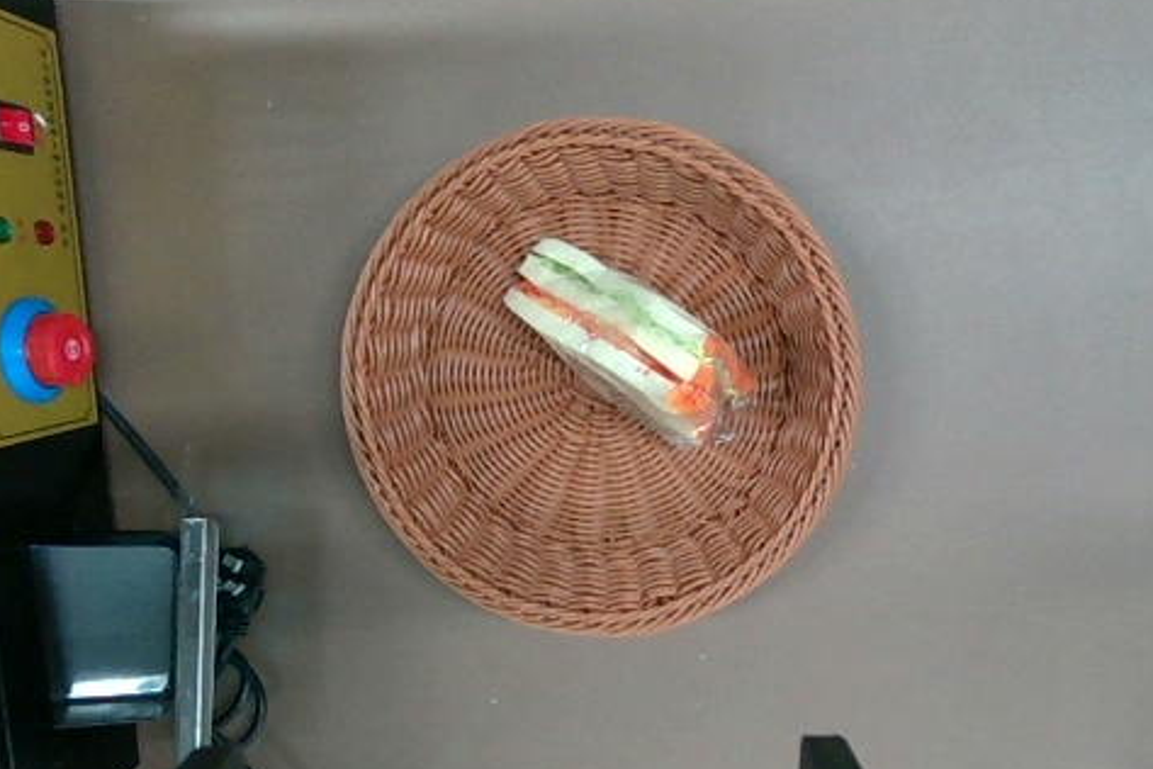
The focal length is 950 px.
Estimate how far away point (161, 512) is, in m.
0.608
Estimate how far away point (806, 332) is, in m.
0.546
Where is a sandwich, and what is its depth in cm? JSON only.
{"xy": [633, 339], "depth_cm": 47.1}
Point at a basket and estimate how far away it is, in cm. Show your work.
Pixel: (402, 412)
Edge pixels: (341, 377), (859, 377)
Span in pixels = 859 - 341 = 518 px
Real span ≈ 29.3 cm
Depth = focal length · real span / span in pixels = 950 · 29.3 / 518 = 53.7 cm
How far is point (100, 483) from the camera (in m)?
0.594
